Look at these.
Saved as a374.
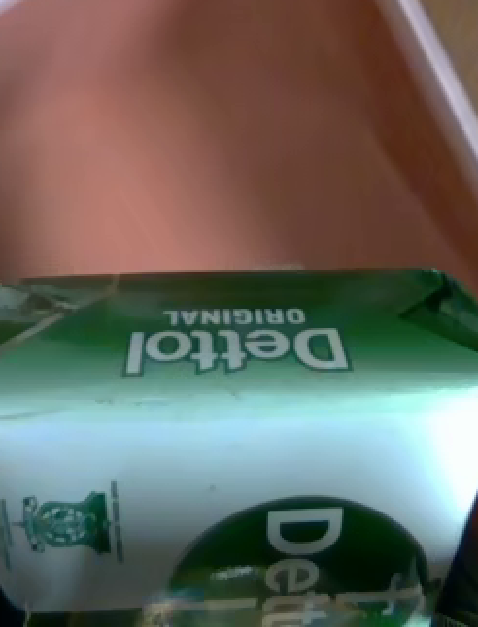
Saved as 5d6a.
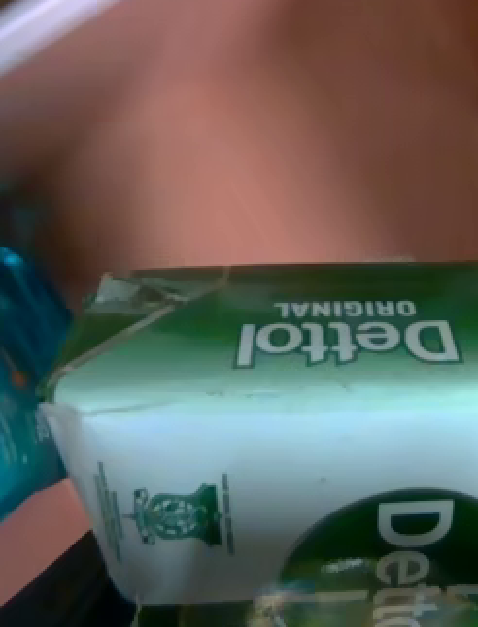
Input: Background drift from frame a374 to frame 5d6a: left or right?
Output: right
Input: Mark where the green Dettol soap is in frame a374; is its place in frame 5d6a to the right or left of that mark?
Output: right
